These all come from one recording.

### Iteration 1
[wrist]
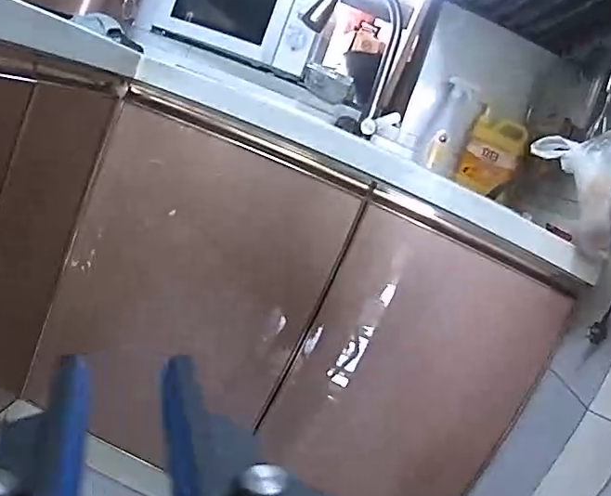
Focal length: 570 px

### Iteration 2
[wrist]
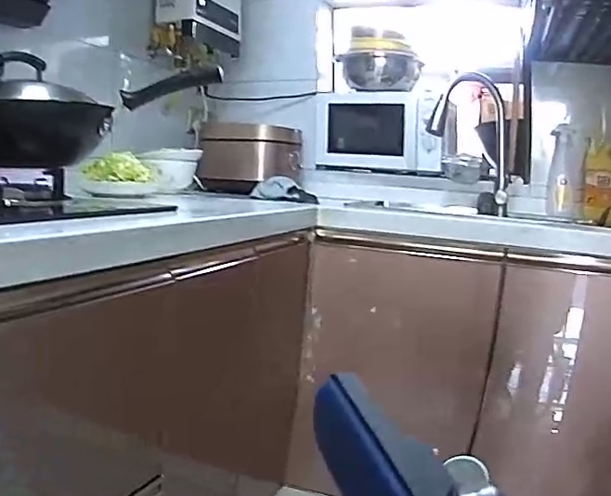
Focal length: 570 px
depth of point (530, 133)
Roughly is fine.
About 163 centimeters
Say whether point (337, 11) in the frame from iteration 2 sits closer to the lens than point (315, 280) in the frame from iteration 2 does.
No
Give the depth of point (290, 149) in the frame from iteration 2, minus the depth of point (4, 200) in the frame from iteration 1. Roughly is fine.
108 centimeters
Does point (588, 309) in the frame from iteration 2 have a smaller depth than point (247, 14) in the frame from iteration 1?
Yes
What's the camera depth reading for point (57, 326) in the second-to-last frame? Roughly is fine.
About 98 centimeters
